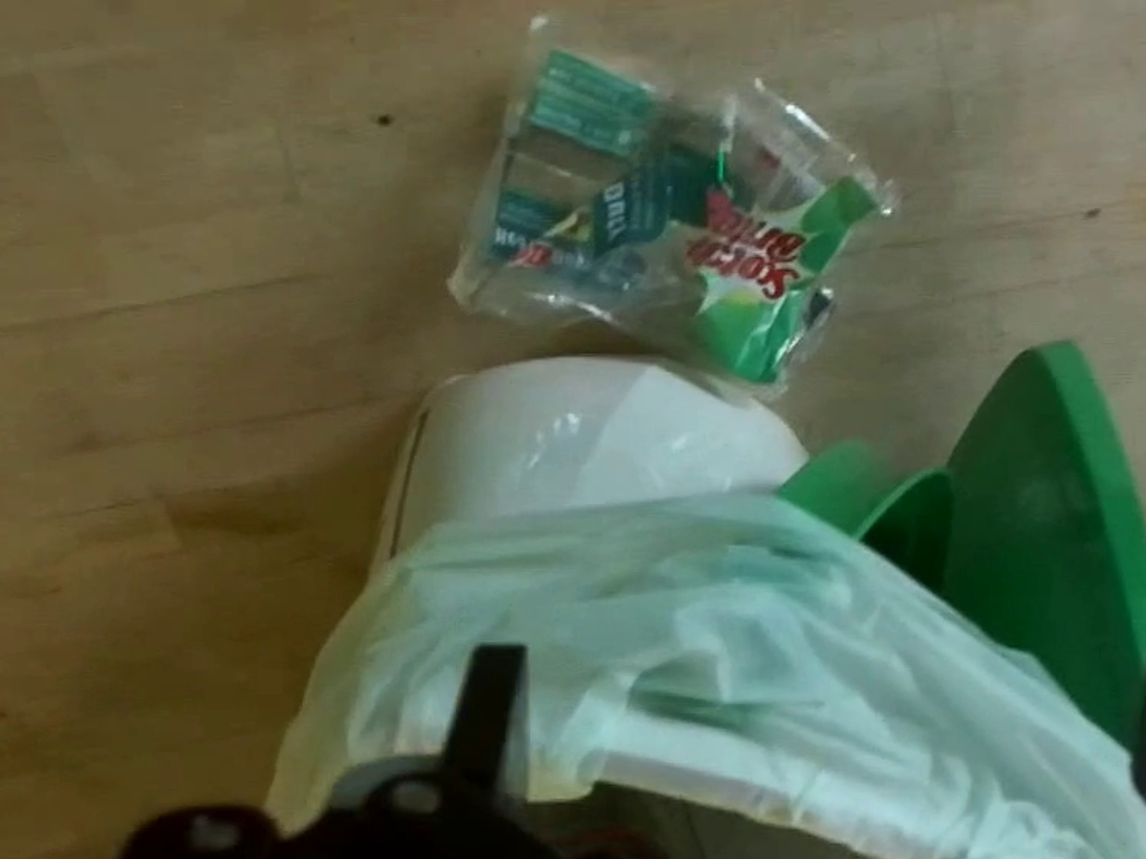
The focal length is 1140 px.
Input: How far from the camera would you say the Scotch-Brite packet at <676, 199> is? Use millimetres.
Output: Approximately 342 mm
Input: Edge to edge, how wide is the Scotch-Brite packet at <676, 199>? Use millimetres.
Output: Approximately 77 mm
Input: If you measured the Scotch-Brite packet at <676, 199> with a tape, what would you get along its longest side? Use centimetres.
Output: Approximately 11.1 cm
